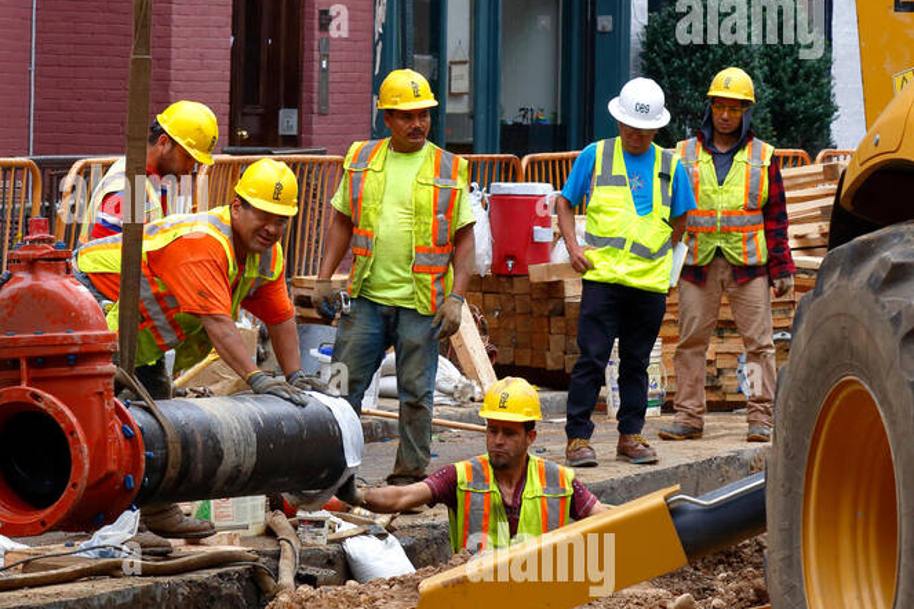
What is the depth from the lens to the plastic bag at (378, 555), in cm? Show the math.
Edge pixels: (345, 558), (409, 558)
Physical span across the view: about 28.0 cm
Span in the image = 409 - 345 = 64 px
Focal length: about 2420 px
Depth = focal length * physical span / span in the image = 2420 * 28.0 / 64 = 1058.8 cm
